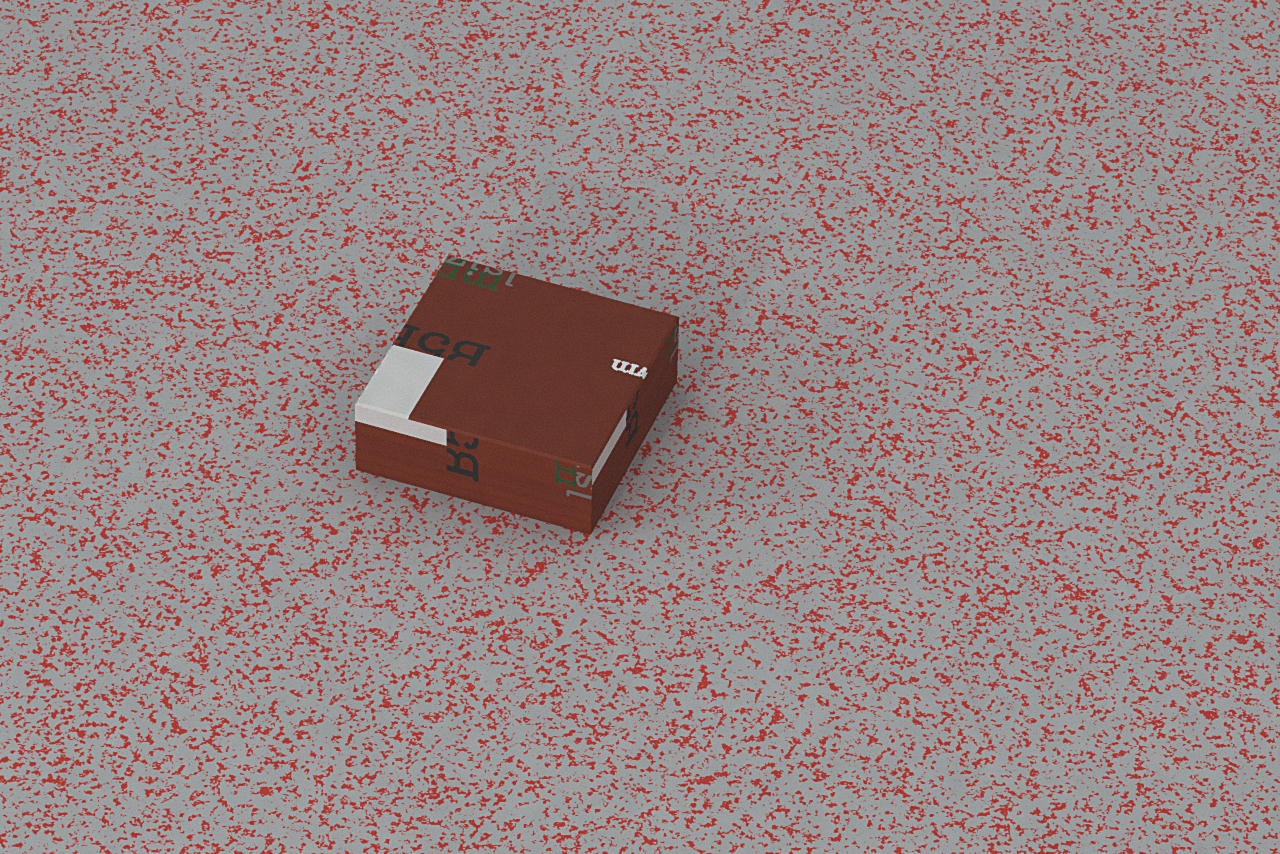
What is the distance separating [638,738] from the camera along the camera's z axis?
1661 millimetres

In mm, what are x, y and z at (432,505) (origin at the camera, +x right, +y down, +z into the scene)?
(-64, 24, 1734)

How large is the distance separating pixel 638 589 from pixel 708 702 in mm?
52

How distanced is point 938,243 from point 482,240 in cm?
14.9

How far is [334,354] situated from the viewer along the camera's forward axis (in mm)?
1784

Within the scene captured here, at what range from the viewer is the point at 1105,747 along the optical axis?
1.663 m

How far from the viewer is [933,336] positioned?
1797 millimetres

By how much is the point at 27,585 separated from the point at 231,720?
0.086 m

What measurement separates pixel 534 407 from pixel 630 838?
6.28 inches

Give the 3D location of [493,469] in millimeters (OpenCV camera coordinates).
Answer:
(-45, 13, 1721)

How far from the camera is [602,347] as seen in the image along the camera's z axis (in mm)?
1746

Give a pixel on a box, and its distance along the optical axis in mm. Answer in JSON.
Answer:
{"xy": [517, 394], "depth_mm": 1729}

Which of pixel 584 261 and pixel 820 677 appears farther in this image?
pixel 584 261

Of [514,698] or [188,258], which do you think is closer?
[514,698]

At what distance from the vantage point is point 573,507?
171.9cm

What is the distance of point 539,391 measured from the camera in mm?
1730

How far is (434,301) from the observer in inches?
69.31
